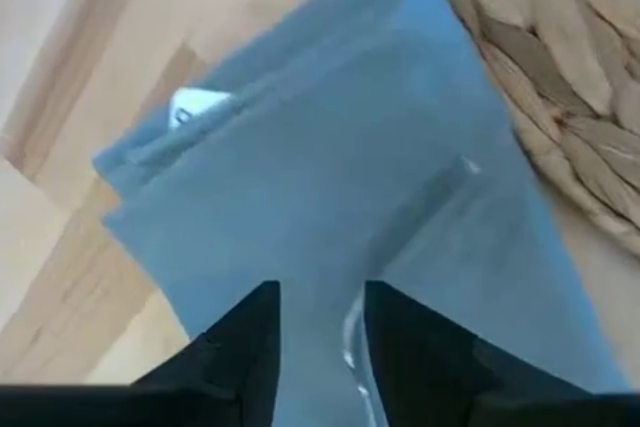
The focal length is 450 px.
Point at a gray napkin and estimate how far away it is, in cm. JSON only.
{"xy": [345, 179], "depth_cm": 14.7}
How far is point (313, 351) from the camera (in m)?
0.164
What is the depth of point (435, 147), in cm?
13.9
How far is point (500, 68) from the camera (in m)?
0.127
